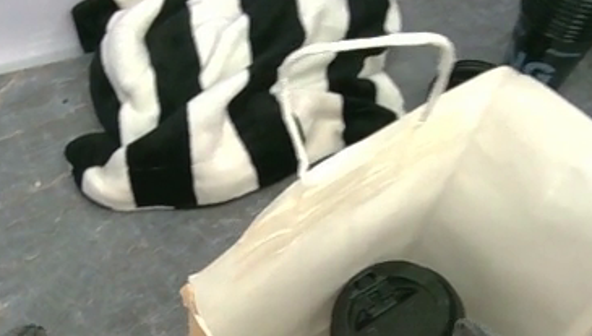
Which one is more in the foreground, the takeout coffee located at <396, 326> or the spot at <176, 333>?
=> The takeout coffee located at <396, 326>
Which sits further from the lens, the spot at <479, 240> or the spot at <310, 137>?
=> The spot at <310, 137>
27cm — is the spot at <231, 185> closer than that to the camera?
=> No
Looking at this photo, what's the depth of the spot at <289, 292>?
=> 40.9cm
Estimate how far the takeout coffee located at <396, 326> lies from the spot at <176, 333> in the physical scene.
=> 19.7cm
Estimate depth: the spot at <163, 3>.
=> 71.8cm
I want to know how far the spot at <129, 150> is from the camera.
=> 59.7cm
